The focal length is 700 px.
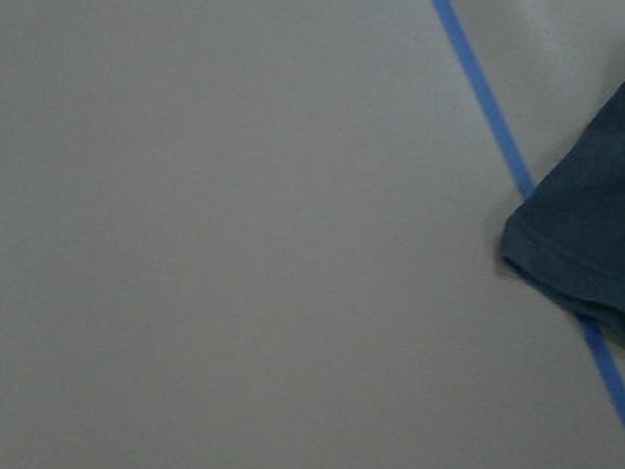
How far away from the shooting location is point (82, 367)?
1.192 ft

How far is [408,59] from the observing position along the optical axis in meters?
0.423

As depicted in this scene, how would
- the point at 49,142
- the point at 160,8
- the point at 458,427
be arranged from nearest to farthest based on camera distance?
the point at 458,427 → the point at 49,142 → the point at 160,8

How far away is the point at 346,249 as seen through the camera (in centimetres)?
38.4

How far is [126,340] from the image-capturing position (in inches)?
14.48

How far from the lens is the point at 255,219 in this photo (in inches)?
15.34

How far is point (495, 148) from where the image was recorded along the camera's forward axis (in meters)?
0.405

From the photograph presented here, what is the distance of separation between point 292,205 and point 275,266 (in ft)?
0.118

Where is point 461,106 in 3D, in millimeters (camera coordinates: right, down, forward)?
(87, -75, 413)

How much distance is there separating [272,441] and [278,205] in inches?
5.01

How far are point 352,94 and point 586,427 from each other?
0.744ft

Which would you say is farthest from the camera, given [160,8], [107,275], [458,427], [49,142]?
[160,8]

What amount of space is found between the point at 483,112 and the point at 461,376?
157mm

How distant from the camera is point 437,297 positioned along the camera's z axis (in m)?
0.376

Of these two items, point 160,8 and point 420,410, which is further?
point 160,8

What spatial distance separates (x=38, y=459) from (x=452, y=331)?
0.219 m

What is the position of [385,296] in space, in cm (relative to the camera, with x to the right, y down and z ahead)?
(4.0, 3.3, 37.6)

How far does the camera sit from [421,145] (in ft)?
1.329

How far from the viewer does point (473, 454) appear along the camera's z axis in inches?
13.73

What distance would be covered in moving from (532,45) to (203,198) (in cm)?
21.8

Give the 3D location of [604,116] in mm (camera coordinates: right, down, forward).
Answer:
(172, -69, 409)

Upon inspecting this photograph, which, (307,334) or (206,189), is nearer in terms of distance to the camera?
(307,334)

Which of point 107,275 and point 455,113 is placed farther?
point 455,113
